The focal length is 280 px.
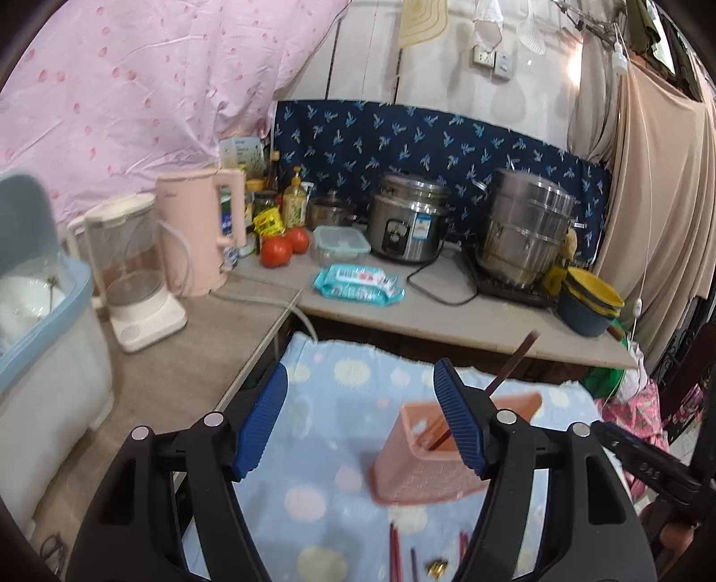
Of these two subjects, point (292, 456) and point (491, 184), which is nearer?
point (292, 456)

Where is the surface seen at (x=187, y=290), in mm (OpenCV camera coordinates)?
(-341, 0, 471)

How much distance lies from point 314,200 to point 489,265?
2.106ft

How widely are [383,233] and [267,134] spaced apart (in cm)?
67.5

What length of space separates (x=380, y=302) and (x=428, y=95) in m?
0.88

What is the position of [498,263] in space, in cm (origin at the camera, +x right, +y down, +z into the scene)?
(39.9, -7.5, 71.2)

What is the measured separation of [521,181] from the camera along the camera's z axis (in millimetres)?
596

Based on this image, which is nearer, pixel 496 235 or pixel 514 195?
pixel 514 195

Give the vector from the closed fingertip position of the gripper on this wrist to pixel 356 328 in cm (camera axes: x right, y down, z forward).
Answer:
(-0.5, 4.8, 45.7)

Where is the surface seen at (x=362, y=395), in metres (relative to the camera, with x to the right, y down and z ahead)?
(0.005, 0.163, 0.404)

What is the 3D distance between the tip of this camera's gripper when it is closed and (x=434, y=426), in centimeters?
17.9

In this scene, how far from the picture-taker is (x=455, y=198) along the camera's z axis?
3.205ft

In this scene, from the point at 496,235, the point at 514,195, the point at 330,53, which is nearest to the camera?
the point at 514,195

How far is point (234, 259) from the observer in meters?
0.67

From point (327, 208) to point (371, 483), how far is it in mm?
840

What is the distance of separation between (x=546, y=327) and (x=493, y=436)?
745 mm

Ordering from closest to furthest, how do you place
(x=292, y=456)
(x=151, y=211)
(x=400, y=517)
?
(x=400, y=517) → (x=292, y=456) → (x=151, y=211)

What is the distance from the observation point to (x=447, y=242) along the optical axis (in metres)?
1.09

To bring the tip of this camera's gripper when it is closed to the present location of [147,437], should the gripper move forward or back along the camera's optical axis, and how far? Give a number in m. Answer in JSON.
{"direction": "back", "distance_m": 0.074}

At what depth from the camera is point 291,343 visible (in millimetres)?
503

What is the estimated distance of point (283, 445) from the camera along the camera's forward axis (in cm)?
30.5

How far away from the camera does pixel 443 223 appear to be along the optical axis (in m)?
0.80

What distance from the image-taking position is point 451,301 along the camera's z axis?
680mm

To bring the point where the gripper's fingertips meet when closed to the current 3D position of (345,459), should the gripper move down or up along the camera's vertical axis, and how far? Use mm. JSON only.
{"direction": "down", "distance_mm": 180}

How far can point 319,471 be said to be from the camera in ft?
0.92

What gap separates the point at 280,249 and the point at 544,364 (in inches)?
33.57

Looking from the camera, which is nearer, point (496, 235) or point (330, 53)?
point (496, 235)
